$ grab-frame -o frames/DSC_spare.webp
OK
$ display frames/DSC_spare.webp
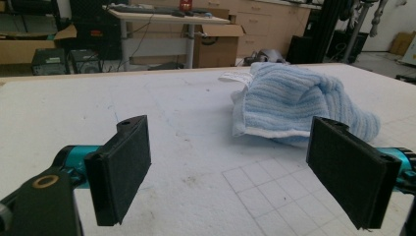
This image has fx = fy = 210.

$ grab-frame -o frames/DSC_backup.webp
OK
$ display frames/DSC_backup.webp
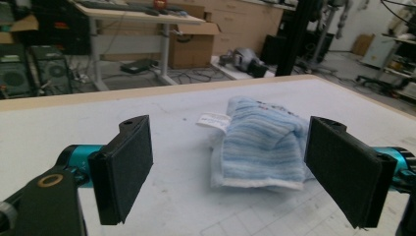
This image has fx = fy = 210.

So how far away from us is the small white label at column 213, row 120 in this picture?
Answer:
approx. 24.0cm
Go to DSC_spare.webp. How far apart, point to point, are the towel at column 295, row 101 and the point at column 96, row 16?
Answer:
approx. 273.7cm
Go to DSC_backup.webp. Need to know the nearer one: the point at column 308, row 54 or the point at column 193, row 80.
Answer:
the point at column 193, row 80
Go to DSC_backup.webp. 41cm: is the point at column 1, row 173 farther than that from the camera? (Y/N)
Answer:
N
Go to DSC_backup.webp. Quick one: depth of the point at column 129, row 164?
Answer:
approx. 7.6cm
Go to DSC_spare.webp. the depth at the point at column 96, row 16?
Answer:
approx. 234.6cm
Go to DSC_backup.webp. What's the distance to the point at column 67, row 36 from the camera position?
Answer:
approx. 225.0cm
